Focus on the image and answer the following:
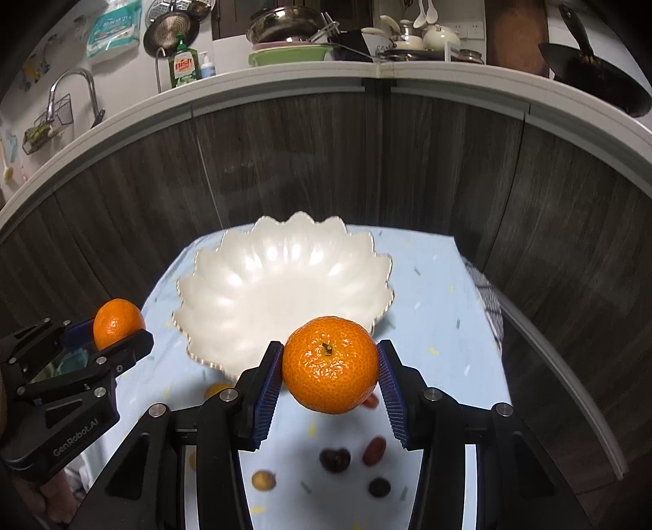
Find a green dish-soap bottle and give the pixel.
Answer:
(184, 65)

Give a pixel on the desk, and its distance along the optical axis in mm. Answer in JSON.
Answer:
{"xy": [440, 326], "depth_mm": 306}

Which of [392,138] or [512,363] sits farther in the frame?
[392,138]

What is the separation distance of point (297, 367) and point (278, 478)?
18.4cm

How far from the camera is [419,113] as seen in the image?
413 millimetres

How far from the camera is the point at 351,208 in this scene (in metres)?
0.684

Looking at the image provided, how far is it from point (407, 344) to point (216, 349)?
23.4 cm

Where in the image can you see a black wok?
(602, 77)

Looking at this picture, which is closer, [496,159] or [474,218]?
[496,159]

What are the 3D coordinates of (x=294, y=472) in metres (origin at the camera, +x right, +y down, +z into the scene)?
(-0.035, 0.187, 0.192)

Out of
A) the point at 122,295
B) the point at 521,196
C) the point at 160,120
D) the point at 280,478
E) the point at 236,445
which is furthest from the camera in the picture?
the point at 122,295

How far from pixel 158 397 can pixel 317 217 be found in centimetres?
55.6

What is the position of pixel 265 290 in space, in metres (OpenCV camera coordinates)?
(-0.096, 0.014, 0.371)

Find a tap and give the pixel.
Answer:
[92, 90]

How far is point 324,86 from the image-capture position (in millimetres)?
434

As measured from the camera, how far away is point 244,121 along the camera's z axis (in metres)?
0.423

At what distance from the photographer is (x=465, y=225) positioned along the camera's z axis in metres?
0.432

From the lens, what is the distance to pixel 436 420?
0.206 ft

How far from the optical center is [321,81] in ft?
1.387

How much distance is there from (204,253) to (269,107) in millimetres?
338

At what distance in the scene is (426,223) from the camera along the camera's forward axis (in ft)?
1.792
